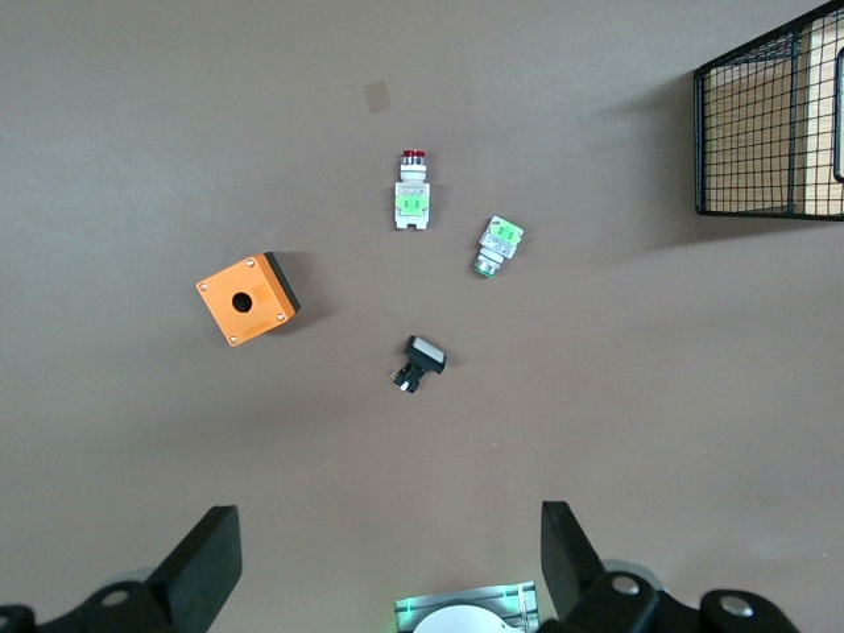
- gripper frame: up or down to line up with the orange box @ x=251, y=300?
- up
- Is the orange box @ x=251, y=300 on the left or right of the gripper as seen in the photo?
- left
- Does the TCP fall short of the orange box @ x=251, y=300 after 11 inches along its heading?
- yep
